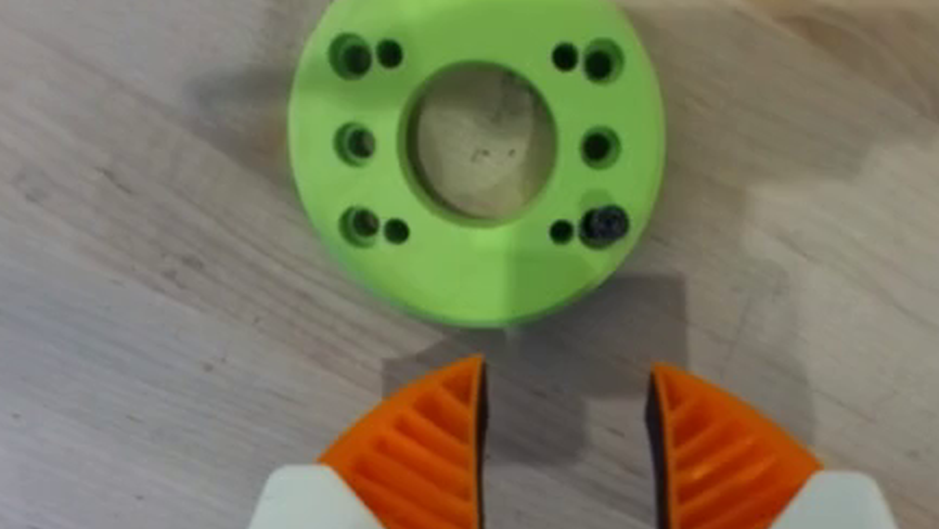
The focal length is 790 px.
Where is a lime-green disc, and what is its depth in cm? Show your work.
Location: (471, 272)
Edges: (293, 160), (664, 160)
Apparent size = 664 - 293 = 371 px
Physical size ≈ 8.5 cm
Distance from the camera = focal length × physical size / apparent size = 790 × 8.5 / 371 = 18.1 cm
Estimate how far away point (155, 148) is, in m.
0.196
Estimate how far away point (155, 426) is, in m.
0.219
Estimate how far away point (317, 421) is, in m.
0.221
